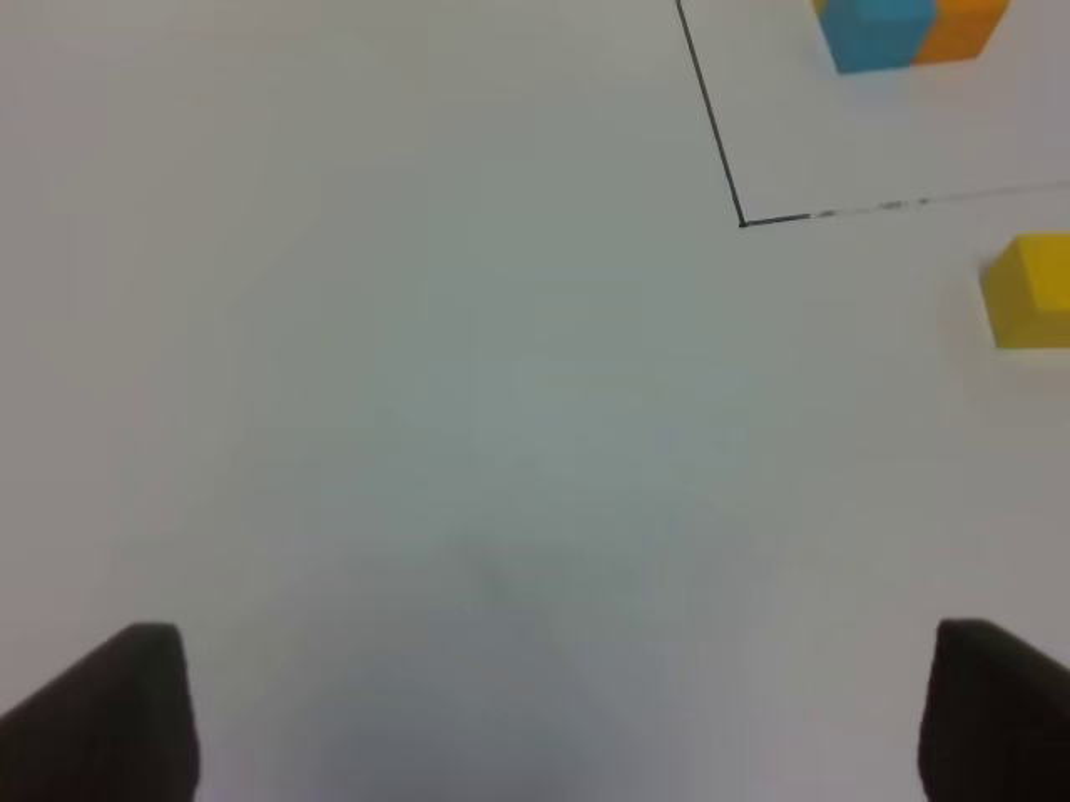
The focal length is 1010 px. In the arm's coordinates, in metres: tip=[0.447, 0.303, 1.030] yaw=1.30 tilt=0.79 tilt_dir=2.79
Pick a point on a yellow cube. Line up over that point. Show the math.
Yellow cube: pixel (1027, 283)
Spot straight below the gripper: (493, 767)
Gap right in the image ~ 0.236 m
Gap up in the image ~ 0.201 m
Image right, in the arm's axes = (cos(yaw), sin(yaw)) = (cos(1.30), sin(1.30)) = (0.267, 0.964)
Image up, in the arm's axes = (-sin(yaw), cos(yaw)) = (-0.964, 0.267)
Move = gap right * image right + gap up * image up = 0.236 * (0.267, 0.964) + 0.201 * (-0.964, 0.267) = (-0.131, 0.281) m
New position = tip + move = (0.447, 0.303) + (-0.131, 0.281) = (0.316, 0.584) m
Length of the move = sqrt((-0.131)**2 + 0.281**2) = 0.310 m
Already lined up (within 0.02 m)? 0.310 >= 0.02, so no
